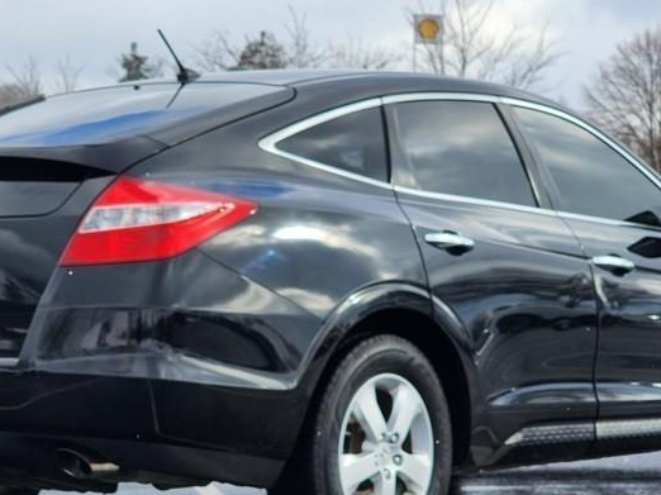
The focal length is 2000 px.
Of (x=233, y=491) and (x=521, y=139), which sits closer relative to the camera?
(x=521, y=139)

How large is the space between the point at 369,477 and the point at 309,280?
72cm

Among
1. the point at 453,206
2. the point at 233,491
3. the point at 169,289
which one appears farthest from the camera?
the point at 233,491

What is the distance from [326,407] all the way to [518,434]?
105 centimetres

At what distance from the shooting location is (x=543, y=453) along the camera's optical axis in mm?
7126

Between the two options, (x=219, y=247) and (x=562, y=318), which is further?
(x=562, y=318)

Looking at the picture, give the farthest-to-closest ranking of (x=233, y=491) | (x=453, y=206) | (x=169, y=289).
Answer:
(x=233, y=491) > (x=453, y=206) > (x=169, y=289)

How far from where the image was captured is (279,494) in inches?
248

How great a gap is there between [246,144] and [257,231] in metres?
0.38

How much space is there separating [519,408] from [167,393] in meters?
1.64

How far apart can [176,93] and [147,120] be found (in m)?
0.53

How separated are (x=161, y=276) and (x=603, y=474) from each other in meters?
4.23

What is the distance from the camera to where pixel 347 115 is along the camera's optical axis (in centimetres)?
673

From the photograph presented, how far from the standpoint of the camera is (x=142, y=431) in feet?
19.0

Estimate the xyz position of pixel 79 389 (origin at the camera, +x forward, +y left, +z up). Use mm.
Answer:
(5773, 729, -411)

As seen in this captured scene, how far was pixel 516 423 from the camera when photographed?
6.95 m

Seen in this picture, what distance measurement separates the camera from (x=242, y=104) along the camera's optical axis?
21.3 ft

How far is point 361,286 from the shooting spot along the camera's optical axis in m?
6.26

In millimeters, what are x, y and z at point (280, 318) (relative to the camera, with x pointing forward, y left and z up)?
(6023, 151, -214)

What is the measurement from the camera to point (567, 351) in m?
7.18

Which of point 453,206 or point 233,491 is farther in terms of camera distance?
point 233,491

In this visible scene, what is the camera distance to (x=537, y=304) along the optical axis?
6995 mm

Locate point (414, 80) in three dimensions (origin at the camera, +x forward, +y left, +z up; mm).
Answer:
(7113, -299, 593)
